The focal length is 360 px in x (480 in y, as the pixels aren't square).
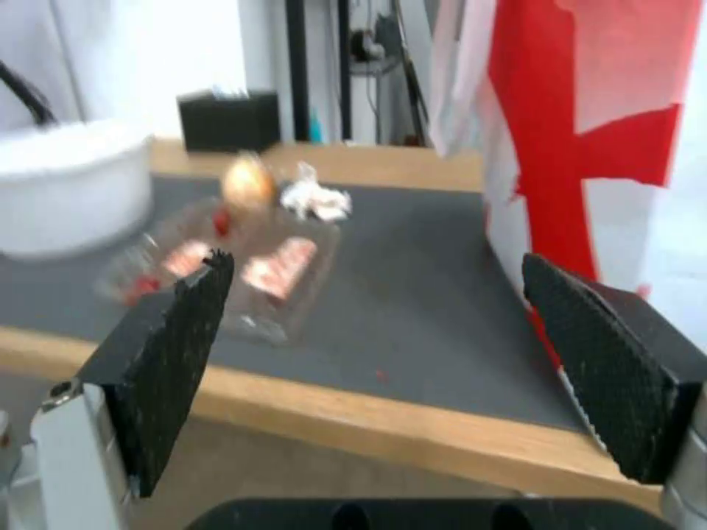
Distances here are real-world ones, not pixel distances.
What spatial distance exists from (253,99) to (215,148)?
143 mm

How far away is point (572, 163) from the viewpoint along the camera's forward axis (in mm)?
222

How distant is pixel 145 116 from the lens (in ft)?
3.42

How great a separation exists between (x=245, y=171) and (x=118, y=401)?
19.93 inches

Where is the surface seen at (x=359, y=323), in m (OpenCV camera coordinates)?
(0.004, 0.045, 0.351)

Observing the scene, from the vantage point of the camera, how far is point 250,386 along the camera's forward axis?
0.30m

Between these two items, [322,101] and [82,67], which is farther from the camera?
[322,101]

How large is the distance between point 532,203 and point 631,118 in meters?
0.08

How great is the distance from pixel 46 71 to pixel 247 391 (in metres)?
1.16

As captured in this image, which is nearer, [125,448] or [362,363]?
[125,448]

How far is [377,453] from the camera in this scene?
0.892 feet

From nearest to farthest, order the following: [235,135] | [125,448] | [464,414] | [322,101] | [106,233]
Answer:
[125,448] → [464,414] → [106,233] → [235,135] → [322,101]

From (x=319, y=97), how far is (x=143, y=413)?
4.624 feet

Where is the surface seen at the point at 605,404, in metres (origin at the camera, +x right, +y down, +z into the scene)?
(0.062, 0.027, 0.088)

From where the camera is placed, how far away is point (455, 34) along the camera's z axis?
0.27 metres

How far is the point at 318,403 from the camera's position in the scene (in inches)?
11.11

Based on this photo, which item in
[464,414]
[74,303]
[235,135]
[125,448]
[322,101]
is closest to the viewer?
[125,448]

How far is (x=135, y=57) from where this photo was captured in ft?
3.28

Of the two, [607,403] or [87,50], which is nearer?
[607,403]

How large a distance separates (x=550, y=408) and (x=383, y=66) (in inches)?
80.78

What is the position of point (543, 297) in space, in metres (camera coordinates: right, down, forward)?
(0.061, 0.009, 0.116)

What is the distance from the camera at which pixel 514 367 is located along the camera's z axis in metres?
0.30

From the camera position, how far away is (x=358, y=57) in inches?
77.93
